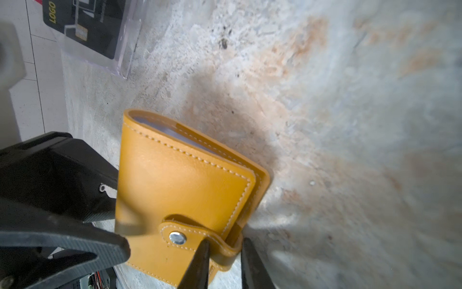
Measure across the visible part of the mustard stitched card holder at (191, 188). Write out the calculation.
Actual size: about 7.3 cm
Edge pixels: (118, 178), (240, 232)
Size in pixels = sqrt((240 - 118)^2 + (232 - 178)^2) = 133 px
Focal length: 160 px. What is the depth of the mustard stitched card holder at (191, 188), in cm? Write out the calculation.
Distance from the camera = focal length * actual size / size in pixels = 160 * 7.3 / 133 = 8.8 cm
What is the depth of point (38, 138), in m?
0.125
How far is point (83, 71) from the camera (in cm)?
27.9
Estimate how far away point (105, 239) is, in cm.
8.4
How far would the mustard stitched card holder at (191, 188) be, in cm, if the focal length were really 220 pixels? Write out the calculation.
Distance from the camera = focal length * actual size / size in pixels = 220 * 7.3 / 133 = 12.1 cm
